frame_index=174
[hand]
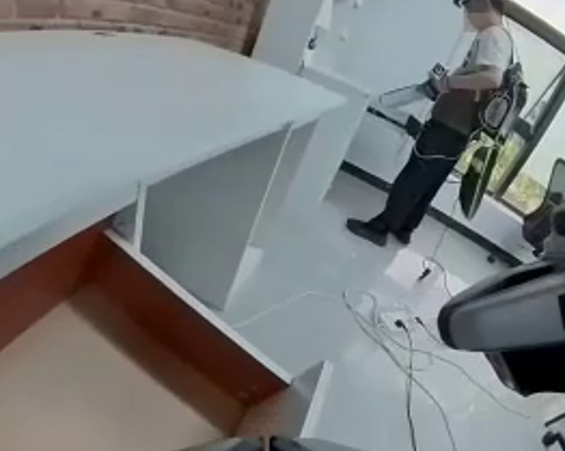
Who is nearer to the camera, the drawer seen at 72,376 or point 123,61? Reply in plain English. That's the drawer seen at 72,376.
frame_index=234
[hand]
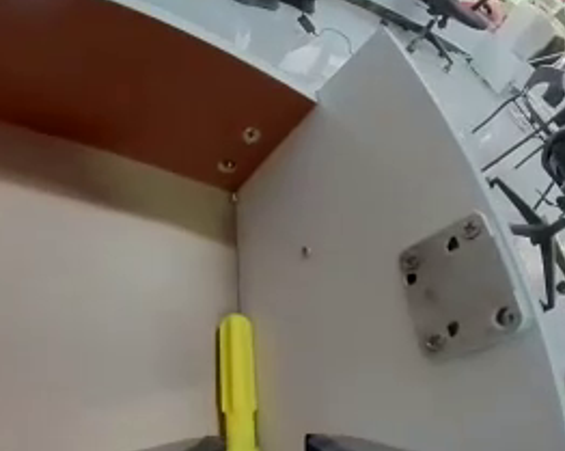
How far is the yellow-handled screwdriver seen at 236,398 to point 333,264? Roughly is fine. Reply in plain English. I'd say 3 inches.
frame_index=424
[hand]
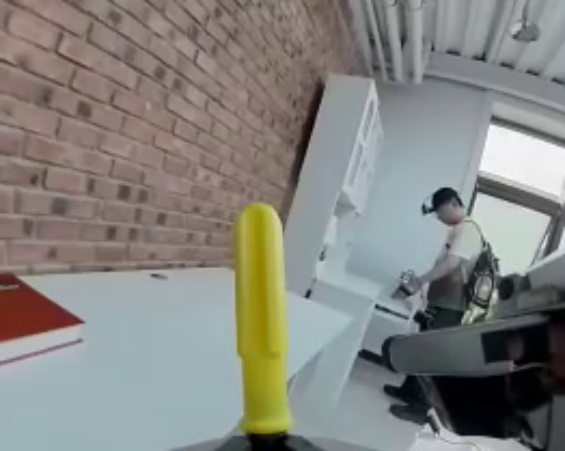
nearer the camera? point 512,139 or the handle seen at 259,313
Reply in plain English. The handle seen at 259,313, it seems.
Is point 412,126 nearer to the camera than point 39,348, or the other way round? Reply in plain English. Point 39,348, by the look of it.
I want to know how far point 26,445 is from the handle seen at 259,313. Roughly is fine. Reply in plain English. Close to 13 inches.
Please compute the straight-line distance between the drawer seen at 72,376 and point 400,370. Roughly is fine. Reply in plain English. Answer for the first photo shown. I'd say 46 inches.
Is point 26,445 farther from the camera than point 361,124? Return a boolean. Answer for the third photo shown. False
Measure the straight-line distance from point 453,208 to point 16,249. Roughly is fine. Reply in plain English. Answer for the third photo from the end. 119 inches
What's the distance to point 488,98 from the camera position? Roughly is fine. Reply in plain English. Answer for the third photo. 106 inches.
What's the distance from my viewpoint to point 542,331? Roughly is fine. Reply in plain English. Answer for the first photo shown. Roughly 5 inches.
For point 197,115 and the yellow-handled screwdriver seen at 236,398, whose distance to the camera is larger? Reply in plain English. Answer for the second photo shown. Point 197,115, by depth.
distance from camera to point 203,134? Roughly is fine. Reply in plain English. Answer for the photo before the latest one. The camera is 8 inches from point 203,134.
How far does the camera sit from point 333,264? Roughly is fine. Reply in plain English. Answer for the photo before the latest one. It's about 6 inches away.
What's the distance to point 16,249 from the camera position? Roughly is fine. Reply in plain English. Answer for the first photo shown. 7 inches.
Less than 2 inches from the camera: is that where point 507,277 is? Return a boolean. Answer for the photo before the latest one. False
